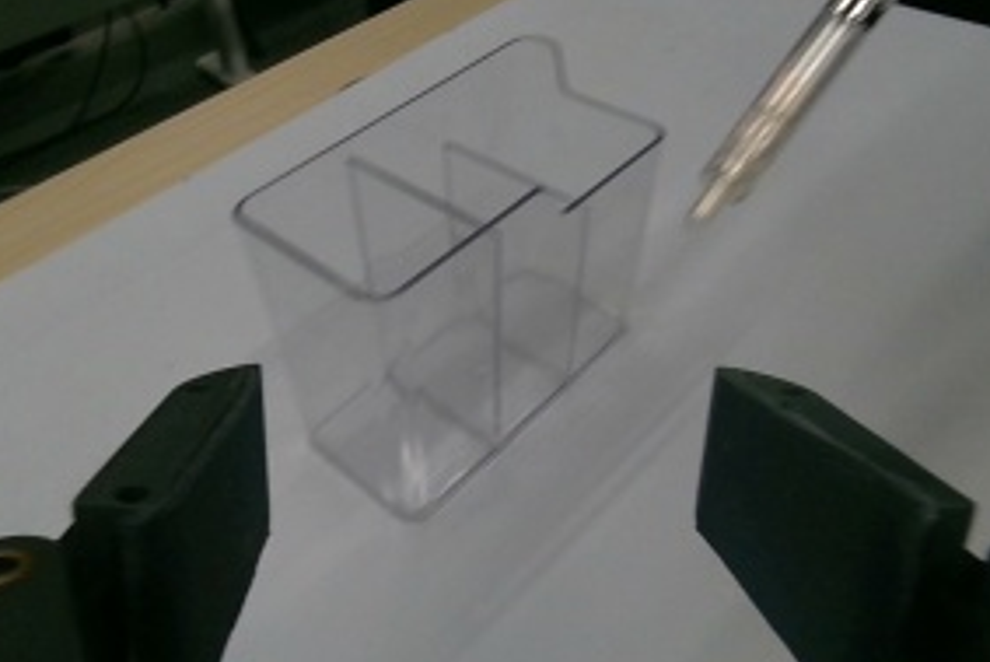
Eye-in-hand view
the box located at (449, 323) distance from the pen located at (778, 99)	9.3 centimeters.
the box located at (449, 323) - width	14.1 centimeters.
